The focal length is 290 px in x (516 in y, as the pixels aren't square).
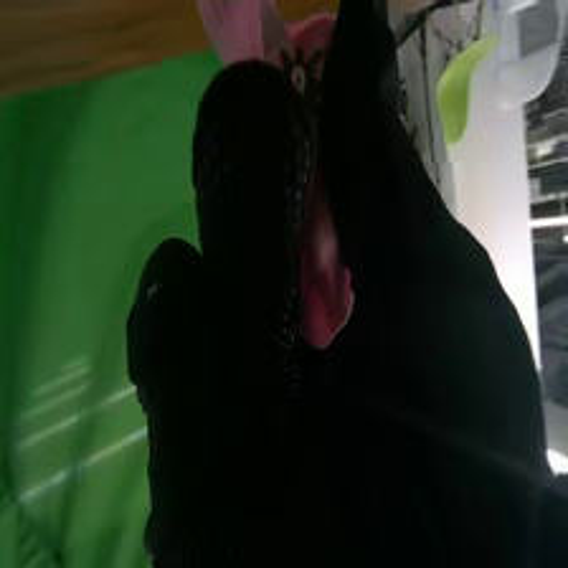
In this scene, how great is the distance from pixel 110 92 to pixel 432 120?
2548 millimetres

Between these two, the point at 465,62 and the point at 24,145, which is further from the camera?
the point at 465,62

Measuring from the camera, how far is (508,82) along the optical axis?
2.012 meters

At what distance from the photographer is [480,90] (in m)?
2.325

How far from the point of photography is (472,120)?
8.089ft

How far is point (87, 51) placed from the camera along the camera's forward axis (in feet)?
0.978

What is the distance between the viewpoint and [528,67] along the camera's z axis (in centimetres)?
192.2

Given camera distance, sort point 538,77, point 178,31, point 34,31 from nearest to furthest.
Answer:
point 34,31 < point 178,31 < point 538,77

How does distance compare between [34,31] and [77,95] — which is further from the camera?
[77,95]

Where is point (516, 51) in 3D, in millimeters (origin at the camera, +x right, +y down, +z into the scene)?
(1639, -927, 2033)

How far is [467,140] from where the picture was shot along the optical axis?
2545 mm

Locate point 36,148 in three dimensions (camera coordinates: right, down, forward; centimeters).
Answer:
(-30.6, -9.2, 34.7)

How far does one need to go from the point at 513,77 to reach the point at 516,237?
1.018 m

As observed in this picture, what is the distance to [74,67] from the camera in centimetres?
31.1

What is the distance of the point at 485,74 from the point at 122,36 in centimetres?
273.4

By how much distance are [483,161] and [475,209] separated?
247 mm

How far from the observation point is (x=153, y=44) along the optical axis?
0.323 meters

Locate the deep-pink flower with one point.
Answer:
(325, 295)
